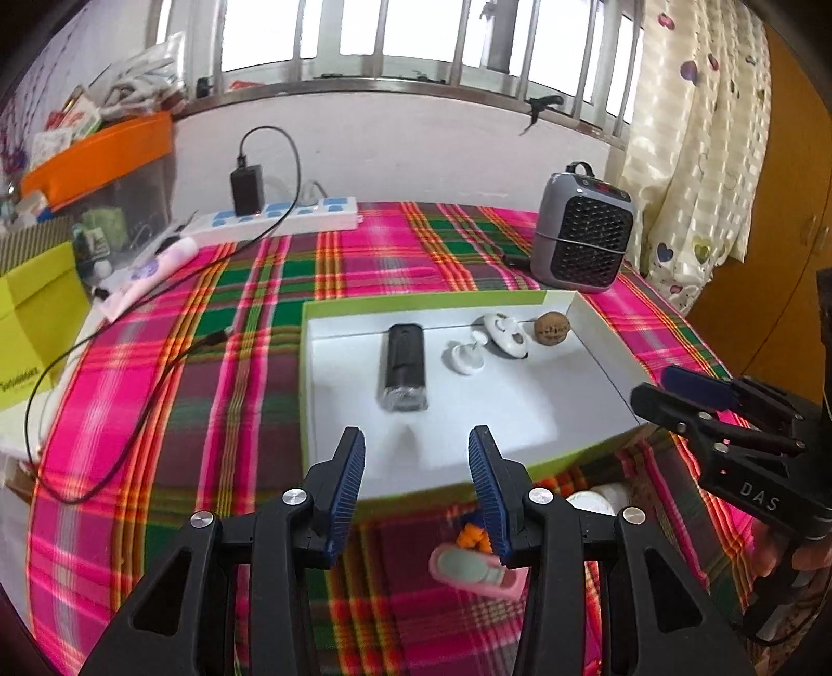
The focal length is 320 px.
Prompt: Which side of centre would the brown walnut appear on in a copy of this photo wrongly mirrored left-to-right twice, right or left?
Response: right

Prompt: Should someone behind the camera, looking the same way, grab the brown walnut with their right or left hand if they want to reach across their body?
Response: left

